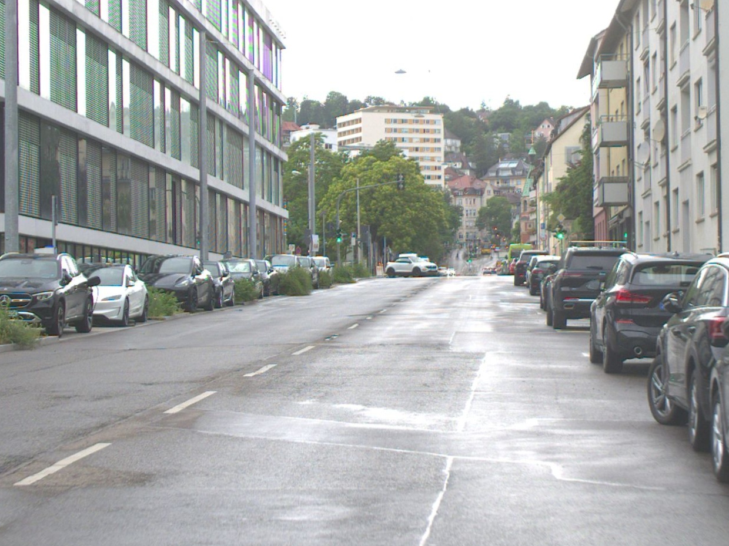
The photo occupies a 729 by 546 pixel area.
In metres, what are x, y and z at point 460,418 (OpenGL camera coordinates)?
(0.90, -1.37, -19.07)

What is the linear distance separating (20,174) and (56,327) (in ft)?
62.5

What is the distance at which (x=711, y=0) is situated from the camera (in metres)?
61.1

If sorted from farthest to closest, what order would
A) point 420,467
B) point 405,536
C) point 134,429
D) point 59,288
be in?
point 59,288
point 134,429
point 420,467
point 405,536

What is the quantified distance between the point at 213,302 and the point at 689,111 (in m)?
20.9

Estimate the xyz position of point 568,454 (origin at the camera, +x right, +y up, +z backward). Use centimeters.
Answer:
(159, -140, -1570)

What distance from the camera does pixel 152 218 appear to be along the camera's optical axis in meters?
76.4

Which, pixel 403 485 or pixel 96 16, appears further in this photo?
pixel 96 16

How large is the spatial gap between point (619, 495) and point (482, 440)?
3.73 metres

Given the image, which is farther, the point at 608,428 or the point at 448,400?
the point at 448,400

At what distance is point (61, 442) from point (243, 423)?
6.84ft

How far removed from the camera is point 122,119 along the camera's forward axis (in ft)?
230

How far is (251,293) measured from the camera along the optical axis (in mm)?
66912

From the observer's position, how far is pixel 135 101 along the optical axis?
239 feet

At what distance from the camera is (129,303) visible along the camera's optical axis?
45476mm

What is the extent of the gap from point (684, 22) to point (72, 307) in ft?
120

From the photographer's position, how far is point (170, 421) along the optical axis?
61.1 feet

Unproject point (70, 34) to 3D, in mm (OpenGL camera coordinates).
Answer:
(-9102, 7347, -62283)

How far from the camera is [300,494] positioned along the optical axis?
13079 millimetres

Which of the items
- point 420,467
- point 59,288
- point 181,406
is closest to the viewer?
point 420,467

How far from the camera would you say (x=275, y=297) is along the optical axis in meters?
68.8

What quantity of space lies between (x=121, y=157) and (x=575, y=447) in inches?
2166

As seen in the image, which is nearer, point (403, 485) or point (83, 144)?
point (403, 485)
